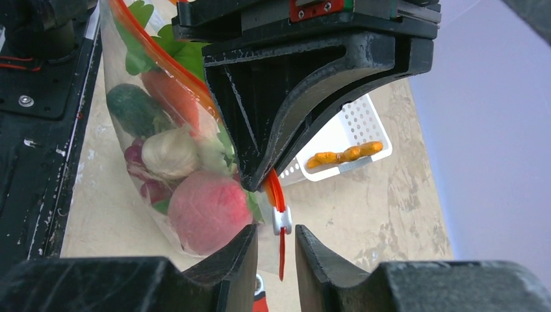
Depth of point column 99, row 226 from the viewer? approx. 32.3 cm
Guess how far point column 265, row 112 is from the lens. approx. 13.9 cm
Depth of point column 3, row 155 from the viewer? approx. 29.9 cm
Estimate the distance between the camera and point column 201, row 237. approx. 23.2 cm
How far is point column 334, row 58 from me, looking through this camera? approx. 9.6 cm
I wonder if point column 434, row 119 is further away from the camera than point column 324, row 21. yep
How far would I have to move to get from point column 3, row 155 to point column 99, row 226 in a straight line? approx. 12.2 cm
Give an estimate of the distance between point column 324, row 21 and point column 201, row 237. approx. 20.0 cm
